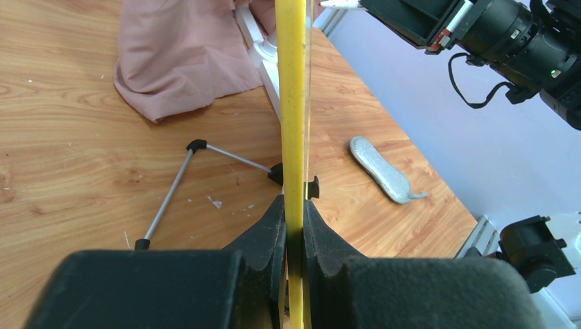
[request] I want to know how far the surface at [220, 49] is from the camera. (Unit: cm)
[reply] 46.2cm
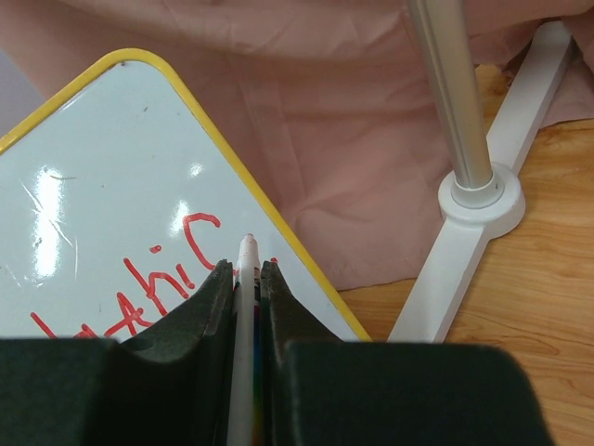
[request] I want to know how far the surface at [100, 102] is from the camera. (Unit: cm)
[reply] 19.5cm
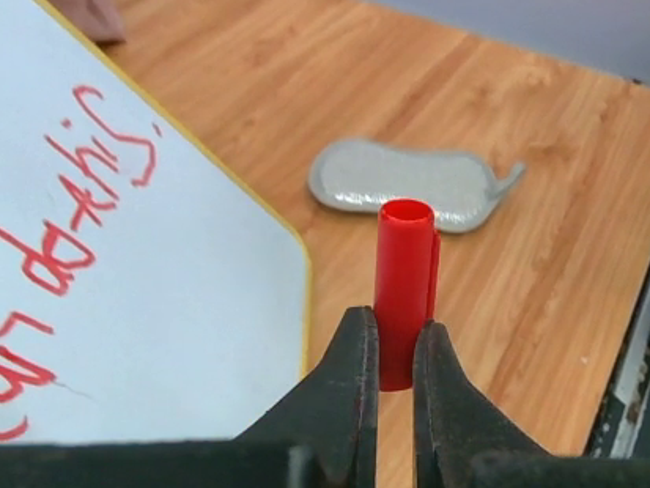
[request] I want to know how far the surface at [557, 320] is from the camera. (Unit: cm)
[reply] 46.9cm
